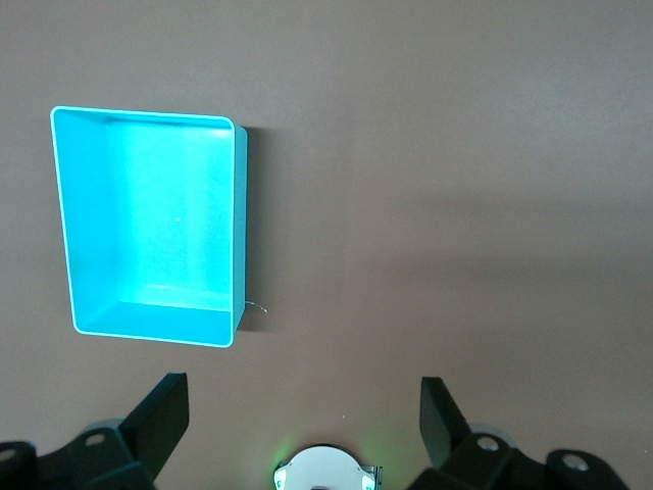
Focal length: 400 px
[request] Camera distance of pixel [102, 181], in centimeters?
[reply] 61.1 centimeters
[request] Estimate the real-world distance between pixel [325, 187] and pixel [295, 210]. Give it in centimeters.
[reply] 6.1 centimeters
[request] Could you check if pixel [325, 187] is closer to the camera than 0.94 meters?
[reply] Yes
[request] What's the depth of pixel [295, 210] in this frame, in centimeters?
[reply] 62.3 centimeters
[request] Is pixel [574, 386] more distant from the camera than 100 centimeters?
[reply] No
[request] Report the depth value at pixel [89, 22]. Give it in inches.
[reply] 22.4 inches
